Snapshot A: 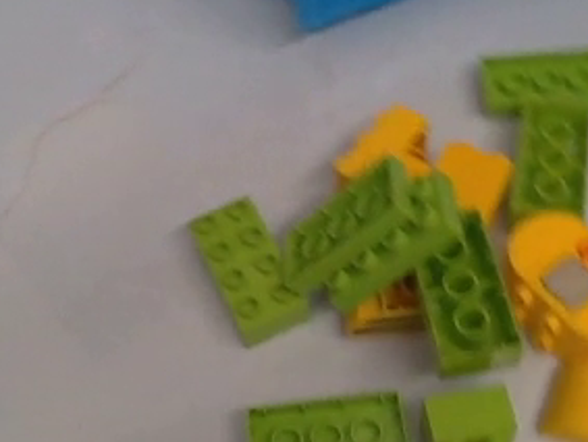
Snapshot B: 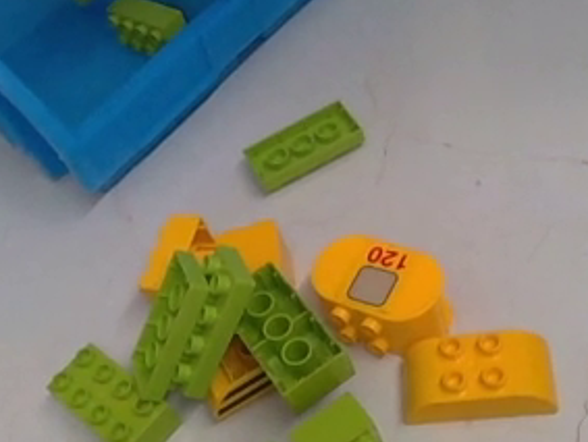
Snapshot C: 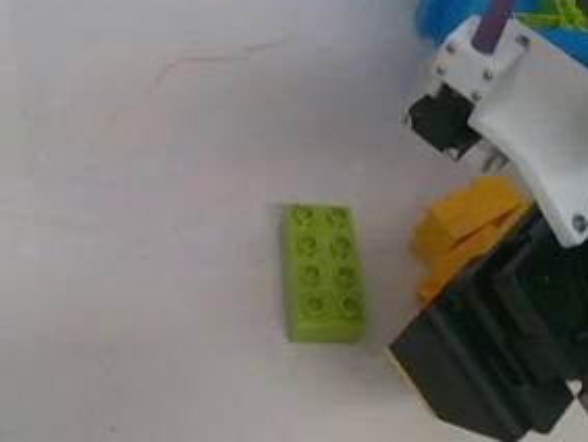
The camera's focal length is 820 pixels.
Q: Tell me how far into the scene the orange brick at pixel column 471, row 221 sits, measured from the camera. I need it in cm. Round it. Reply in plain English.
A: The orange brick at pixel column 471, row 221 is at a depth of 39cm.
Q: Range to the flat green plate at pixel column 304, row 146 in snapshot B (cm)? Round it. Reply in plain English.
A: In camera coordinates, the flat green plate at pixel column 304, row 146 in snapshot B has a depth of 47cm.
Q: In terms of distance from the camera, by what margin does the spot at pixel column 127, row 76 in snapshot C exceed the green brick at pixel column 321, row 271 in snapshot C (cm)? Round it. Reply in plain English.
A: The offset in depth of the spot at pixel column 127, row 76 in snapshot C relative to the green brick at pixel column 321, row 271 in snapshot C is 7cm.
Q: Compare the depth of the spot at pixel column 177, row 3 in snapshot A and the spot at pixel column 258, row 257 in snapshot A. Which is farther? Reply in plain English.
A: Comparing the spot at pixel column 258, row 257 in snapshot A and the spot at pixel column 177, row 3 in snapshot A, the more distant object is the spot at pixel column 177, row 3 in snapshot A.
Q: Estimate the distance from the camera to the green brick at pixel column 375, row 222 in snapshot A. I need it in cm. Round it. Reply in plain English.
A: The camera's distance to the green brick at pixel column 375, row 222 in snapshot A comes out to 32cm.
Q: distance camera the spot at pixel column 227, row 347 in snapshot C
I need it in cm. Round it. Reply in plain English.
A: The spot at pixel column 227, row 347 in snapshot C appears at a camera distance of 36cm.
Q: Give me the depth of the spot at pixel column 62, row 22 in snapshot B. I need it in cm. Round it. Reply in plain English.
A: Seen from the camera, the spot at pixel column 62, row 22 in snapshot B lies at a depth of 64cm.
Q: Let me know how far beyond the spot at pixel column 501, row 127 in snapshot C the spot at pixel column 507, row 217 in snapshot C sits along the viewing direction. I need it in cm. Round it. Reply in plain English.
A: The camera's distance to the spot at pixel column 507, row 217 in snapshot C is greater than its distance to the spot at pixel column 501, row 127 in snapshot C by 15cm.
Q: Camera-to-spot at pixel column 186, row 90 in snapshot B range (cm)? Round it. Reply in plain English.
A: Seen from the camera, the spot at pixel column 186, row 90 in snapshot B lies at a depth of 50cm.
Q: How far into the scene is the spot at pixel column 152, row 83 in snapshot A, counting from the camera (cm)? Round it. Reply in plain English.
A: The spot at pixel column 152, row 83 in snapshot A sits 45cm from the camera.
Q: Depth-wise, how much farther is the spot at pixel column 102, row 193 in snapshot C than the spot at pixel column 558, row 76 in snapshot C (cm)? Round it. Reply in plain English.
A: The distance from the camera to the spot at pixel column 102, row 193 in snapshot C exceeds that to the spot at pixel column 558, row 76 in snapshot C by 13cm.
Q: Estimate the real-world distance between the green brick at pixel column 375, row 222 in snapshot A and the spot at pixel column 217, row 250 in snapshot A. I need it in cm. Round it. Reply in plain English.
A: The spot at pixel column 217, row 250 in snapshot A lies at a distance from the green brick at pixel column 375, row 222 in snapshot A of about 8cm.
